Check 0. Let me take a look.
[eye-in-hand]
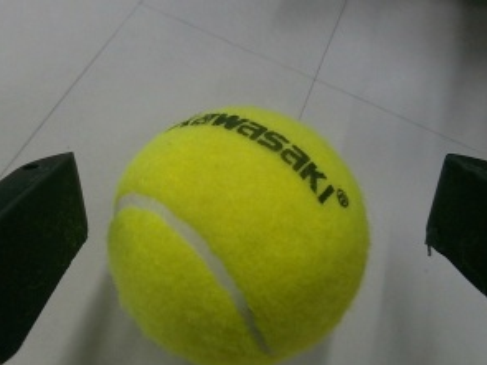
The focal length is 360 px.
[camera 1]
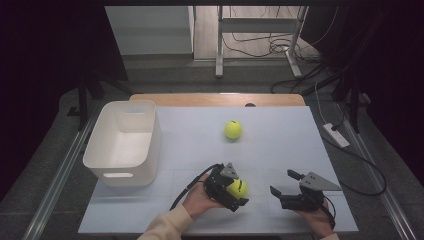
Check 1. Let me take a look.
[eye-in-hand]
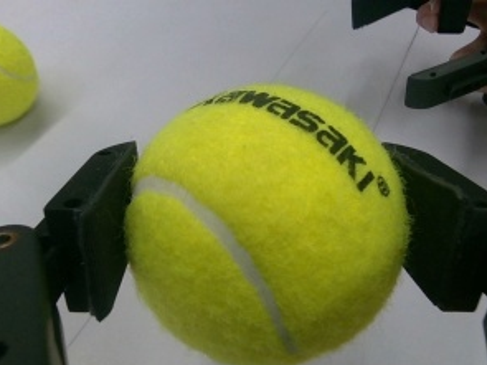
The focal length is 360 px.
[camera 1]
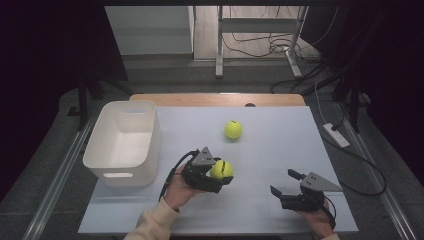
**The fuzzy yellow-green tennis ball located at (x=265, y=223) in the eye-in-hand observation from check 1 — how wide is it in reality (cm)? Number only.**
5.5

